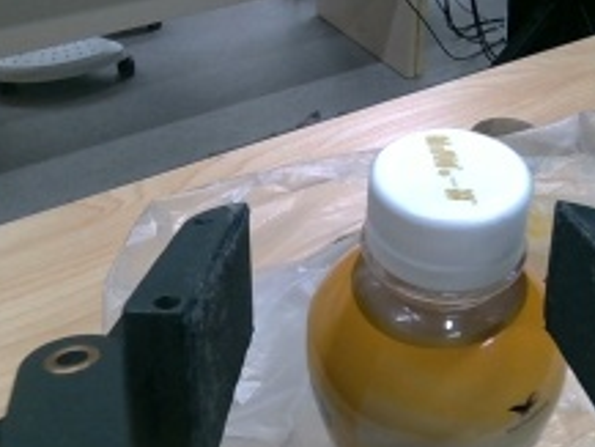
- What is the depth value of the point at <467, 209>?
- 99 mm or so.
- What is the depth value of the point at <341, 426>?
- 128 mm or so.
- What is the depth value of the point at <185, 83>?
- 1727 mm or so.
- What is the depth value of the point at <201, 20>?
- 2057 mm or so.
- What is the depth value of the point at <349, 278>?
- 128 mm or so.
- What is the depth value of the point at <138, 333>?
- 70 mm or so.
